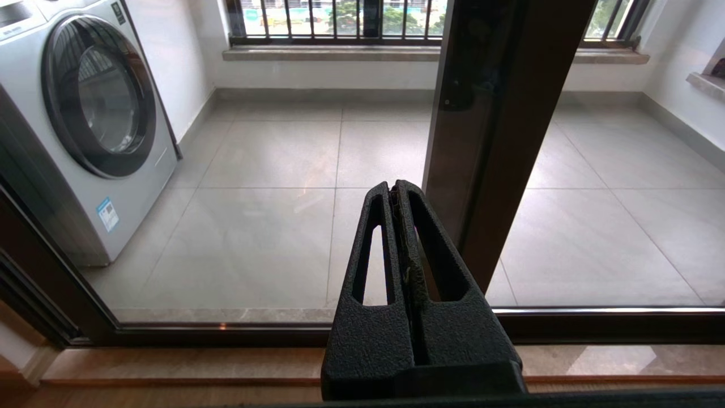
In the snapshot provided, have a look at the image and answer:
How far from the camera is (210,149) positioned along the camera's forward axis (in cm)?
183.8

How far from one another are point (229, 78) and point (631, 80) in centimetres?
252.0

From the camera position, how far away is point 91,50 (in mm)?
1080

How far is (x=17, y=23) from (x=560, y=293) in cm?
176.0

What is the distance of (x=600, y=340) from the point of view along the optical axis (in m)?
1.053

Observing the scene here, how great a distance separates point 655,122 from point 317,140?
195.6 centimetres

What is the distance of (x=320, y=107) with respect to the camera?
220.8 centimetres

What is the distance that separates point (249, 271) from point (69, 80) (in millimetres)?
770

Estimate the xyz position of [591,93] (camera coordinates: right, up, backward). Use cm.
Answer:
(145.2, 70.7, -230.9)

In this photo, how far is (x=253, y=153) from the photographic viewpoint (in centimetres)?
182.5

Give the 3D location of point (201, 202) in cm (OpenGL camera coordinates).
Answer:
(-68.5, 1.1, -154.3)

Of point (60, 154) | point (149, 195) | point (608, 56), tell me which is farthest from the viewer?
point (608, 56)

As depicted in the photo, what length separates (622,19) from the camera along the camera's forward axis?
2165 mm

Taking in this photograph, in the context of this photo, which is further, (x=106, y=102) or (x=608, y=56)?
(x=608, y=56)

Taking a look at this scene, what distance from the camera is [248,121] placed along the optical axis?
2.058 meters

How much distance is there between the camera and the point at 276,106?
2.190 metres

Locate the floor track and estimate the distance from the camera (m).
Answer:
(226, 332), 1.004 m

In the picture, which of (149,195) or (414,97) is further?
(414,97)
